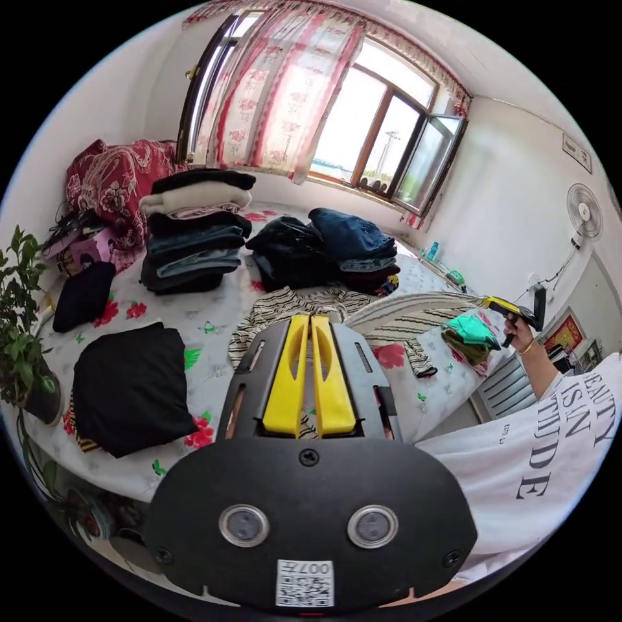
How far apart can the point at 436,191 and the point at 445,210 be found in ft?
0.932

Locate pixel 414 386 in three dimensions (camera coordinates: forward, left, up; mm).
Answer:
(594, -384, -264)

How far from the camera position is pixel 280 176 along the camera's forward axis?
143.1cm

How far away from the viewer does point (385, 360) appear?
0.648 m

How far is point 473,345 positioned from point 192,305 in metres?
1.352

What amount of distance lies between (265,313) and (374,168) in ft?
7.653

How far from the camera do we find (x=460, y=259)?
1684 mm

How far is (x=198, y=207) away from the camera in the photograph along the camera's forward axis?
1.559 ft

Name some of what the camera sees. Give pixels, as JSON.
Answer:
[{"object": "striped long sleeve", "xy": [414, 311]}]

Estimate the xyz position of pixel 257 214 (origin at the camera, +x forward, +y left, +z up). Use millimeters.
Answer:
(1391, 477, 883)

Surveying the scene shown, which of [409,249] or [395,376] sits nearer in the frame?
[395,376]

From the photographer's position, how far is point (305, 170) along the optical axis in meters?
1.397

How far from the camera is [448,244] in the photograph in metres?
1.770

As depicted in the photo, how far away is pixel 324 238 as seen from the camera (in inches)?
28.79

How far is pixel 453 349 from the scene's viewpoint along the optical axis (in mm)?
831

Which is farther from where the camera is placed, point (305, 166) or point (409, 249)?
point (409, 249)

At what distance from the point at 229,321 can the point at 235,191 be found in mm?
481

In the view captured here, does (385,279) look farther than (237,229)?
Yes
